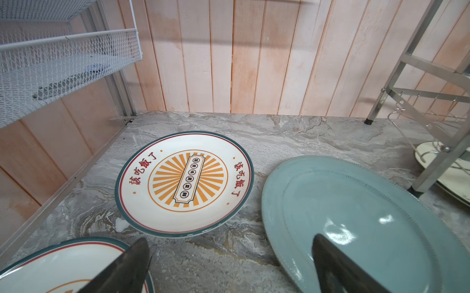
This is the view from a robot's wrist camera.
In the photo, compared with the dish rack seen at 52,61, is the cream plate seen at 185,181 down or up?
down

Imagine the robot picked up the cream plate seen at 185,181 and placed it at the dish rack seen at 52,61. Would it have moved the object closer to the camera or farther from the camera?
closer

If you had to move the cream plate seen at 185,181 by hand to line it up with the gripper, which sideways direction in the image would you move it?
right

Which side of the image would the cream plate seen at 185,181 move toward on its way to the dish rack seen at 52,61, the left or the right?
left

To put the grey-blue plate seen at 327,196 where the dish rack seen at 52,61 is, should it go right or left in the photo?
left

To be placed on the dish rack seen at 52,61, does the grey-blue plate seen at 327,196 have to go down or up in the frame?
up

